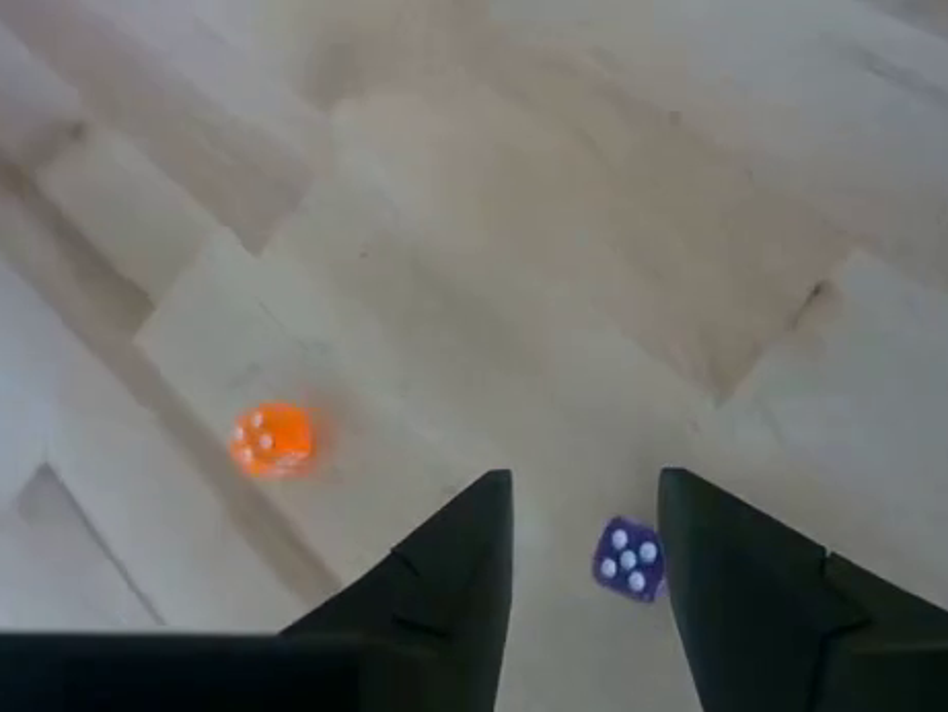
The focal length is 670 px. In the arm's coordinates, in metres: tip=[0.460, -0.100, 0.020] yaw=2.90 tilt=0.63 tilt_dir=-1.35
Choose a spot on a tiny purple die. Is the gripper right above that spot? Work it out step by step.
Tiny purple die: pixel (630, 556)
Going straight down, the gripper lands at: (628, 497)
Gap right in the image ≈ 0.000 m
Gap up in the image ≈ -0.012 m
Image right, in the arm's axes = (cos(yaw), sin(yaw)) = (cos(2.90), sin(2.90)) = (-0.971, 0.239)
Image up, in the arm's axes = (-sin(yaw), cos(yaw)) = (-0.239, -0.971)
Move = gap right × image right + gap up × image up = 0.000 × (-0.971, 0.239) + (-0.012) × (-0.239, -0.971) = (0.003, 0.012) m
Goal = tip + move = (0.460, -0.100) + (0.003, 0.012) = (0.463, -0.088) m
Length of the move = √(0.003² + 0.012²) = 0.012 m
Lined up (within 0.02 m)? 0.012 < 0.02, so yes
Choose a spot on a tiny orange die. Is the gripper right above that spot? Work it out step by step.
Tiny orange die: pixel (272, 441)
Going straight down, the gripper lands at: (628, 497)
Gap right in the image ≈ -0.083 m
Gap up in the image ≈ 0.015 m
Image right, in the arm's axes = (cos(yaw), sin(yaw)) = (cos(2.90), sin(2.90)) = (-0.971, 0.239)
Image up, in the arm's axes = (-sin(yaw), cos(yaw)) = (-0.239, -0.971)
Move = gap right × image right + gap up × image up = -0.083 × (-0.971, 0.239) + 0.015 × (-0.239, -0.971) = (0.077, -0.034) m
Goal = tip + move = (0.460, -0.100) + (0.077, -0.034) = (0.537, -0.134) m
Length of the move = √(0.077² + (-0.034)²) = 0.084 m
Lined up (within 0.02 m)? 0.084 ≥ 0.02, so no
